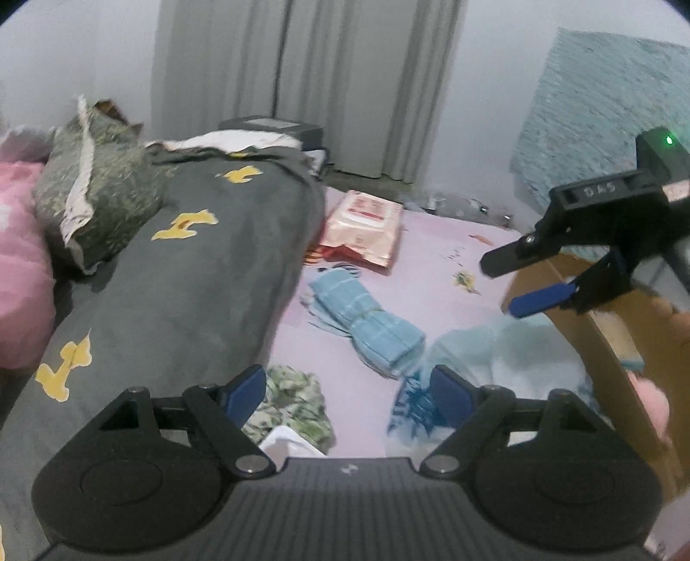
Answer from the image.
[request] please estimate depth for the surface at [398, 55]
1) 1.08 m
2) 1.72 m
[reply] 2)
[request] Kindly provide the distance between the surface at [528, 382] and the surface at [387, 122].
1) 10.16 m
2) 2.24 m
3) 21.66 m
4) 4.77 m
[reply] 2)
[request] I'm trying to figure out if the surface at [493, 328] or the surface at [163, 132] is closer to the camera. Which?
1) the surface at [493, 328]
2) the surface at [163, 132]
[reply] 1)
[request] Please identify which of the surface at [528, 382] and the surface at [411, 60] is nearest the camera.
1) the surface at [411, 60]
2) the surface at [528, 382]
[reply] 2)
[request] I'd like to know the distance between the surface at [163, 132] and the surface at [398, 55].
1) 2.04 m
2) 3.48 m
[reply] 1)
